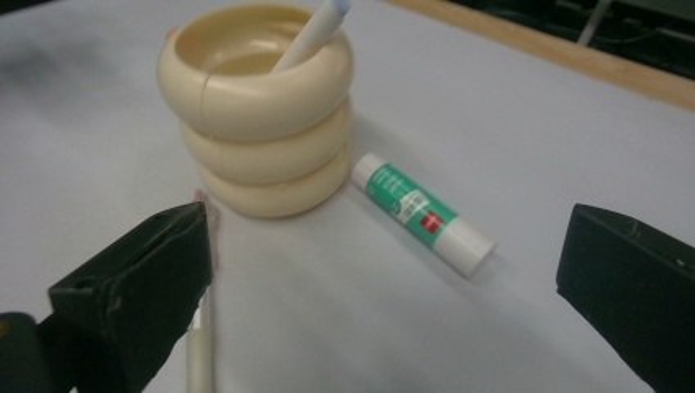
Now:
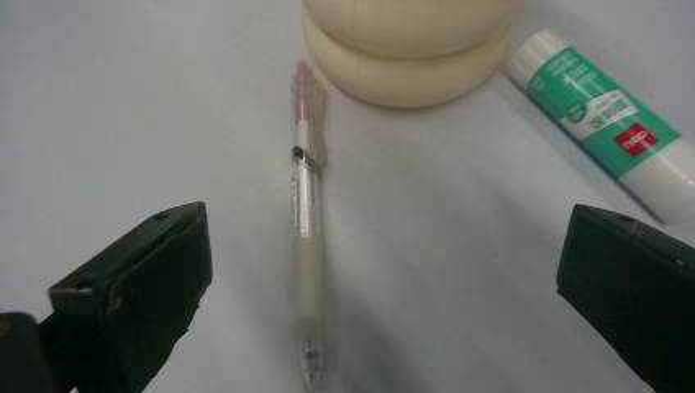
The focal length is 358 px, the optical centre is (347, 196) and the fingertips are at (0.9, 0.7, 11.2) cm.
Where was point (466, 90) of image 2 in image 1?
[321, 199]
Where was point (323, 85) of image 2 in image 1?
[216, 207]
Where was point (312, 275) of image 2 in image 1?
[202, 360]
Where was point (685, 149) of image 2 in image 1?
[461, 224]
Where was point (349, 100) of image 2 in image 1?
[237, 216]
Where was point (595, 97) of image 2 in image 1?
[404, 195]
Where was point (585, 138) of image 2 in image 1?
[406, 223]
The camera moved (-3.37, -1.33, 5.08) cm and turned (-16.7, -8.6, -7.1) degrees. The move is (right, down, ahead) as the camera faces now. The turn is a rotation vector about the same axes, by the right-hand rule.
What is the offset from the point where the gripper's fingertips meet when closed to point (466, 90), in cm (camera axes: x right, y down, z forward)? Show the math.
In image 1: (321, 199)
Lens distortion: small
With the camera's turn undone = (321, 199) rotated by (16.7, 8.6, 7.1) degrees = (382, 92)
Parallax in x = 382 - 466 = -84 px
Pixels from centre = 382 - 347 = 35 px
Depth = (focal length * move right - pixels from centre * move ahead) / parallax = (358 * (-3.37) - 35 * 5.08) / (-84) = (-1206.46 - 177.8) / (-84) = -1384.26 / (-84) = 16.5 cm
Right of the camera = (x - centre x) * depth / focal length = (466 - 347) * 16.5 / 358 = 5.5 cm
Down from the camera = (y - centre y) * depth / focal length = (90 - 196) * 16.5 / 358 = -4.9 cm
From the fingertips = (right, down, depth) - fingertips = (5.5, -4.9, 16.5) - (0.9, 0.7, 11.2) = (4.6, -5.6, 5.3) cm
Would closing now pinch that exact spot? no
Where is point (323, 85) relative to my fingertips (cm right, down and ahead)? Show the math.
In image 1: (216, 207)
Lens distortion: small
With the camera's turn undone = (216, 207) rotated by (16.7, 8.6, 7.1) degrees = (277, 89)
Parallax in x = 277 - 323 = -46 px
Pixels from centre = 277 - 347 = -70 px
Depth = (focal length * move right - pixels from centre * move ahead) / parallax = (358 * (-3.37) - (-70) * 5.08) / (-46) = (-1206.46 - (-355.6)) / (-46) = -850.86 / (-46) = 18.5 cm
Right of the camera = (x - centre x) * depth / focal length = (323 - 347) * 18.5 / 358 = -1.2 cm
Down from the camera = (y - centre y) * depth / focal length = (85 - 196) * 18.5 / 358 = -5.7 cm
From the fingertips = (right, down, depth) - fingertips = (-1.2, -5.7, 18.5) - (0.9, 0.7, 11.2) = (-2.1, -6.4, 7.3) cm
Would closing now pinch that exact spot? no
